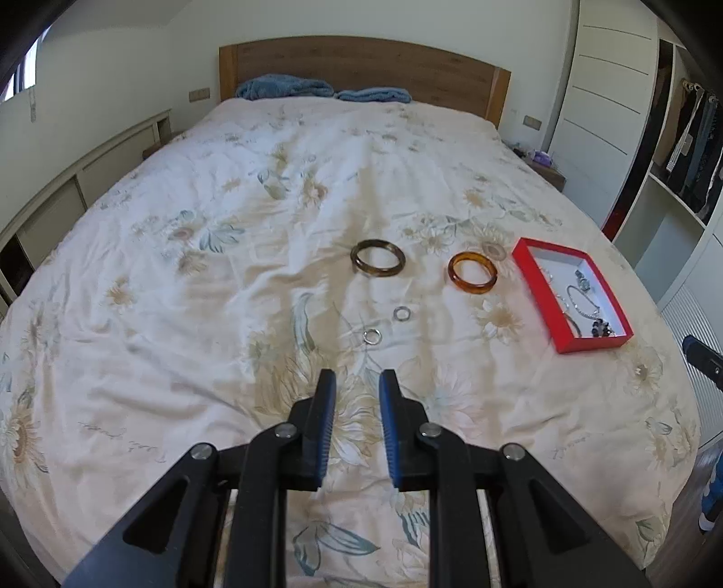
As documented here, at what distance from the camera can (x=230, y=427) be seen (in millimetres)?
205

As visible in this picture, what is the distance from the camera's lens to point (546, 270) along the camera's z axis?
0.417m

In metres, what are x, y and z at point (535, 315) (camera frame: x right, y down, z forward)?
(0.264, 0.016, 0.353)

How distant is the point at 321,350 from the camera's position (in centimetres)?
28.8

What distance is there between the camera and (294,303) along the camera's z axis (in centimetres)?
31.5

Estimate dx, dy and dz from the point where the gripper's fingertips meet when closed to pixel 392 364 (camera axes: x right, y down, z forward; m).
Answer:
(0.036, 0.029, 0.158)

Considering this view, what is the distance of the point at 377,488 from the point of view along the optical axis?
7.97 inches

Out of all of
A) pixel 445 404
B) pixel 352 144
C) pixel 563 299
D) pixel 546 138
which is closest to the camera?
pixel 445 404

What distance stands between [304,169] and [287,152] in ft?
0.487

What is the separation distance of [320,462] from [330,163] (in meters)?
0.682

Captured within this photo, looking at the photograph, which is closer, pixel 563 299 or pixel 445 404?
pixel 445 404

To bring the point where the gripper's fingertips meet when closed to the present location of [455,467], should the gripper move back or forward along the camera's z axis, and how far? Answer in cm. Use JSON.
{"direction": "back", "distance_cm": 6.8}

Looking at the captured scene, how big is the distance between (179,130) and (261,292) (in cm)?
208.8

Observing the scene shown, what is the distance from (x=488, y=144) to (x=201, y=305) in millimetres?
1347

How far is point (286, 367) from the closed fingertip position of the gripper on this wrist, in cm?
15.4

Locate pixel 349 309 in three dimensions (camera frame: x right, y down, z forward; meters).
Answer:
(-0.011, 0.006, 0.334)

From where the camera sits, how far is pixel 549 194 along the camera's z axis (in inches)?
28.90

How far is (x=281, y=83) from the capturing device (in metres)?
1.019

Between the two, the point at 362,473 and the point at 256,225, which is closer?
the point at 362,473

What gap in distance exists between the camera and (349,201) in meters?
0.447

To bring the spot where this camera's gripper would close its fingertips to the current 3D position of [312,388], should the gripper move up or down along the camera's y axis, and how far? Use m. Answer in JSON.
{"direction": "down", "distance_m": 0.046}

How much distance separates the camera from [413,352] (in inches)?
11.81

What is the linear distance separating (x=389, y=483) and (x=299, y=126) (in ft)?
3.546

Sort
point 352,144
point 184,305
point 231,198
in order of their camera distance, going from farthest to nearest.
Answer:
point 352,144, point 231,198, point 184,305

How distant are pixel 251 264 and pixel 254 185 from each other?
0.253m

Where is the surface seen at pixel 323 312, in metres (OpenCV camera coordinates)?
(-0.039, 0.009, 0.316)
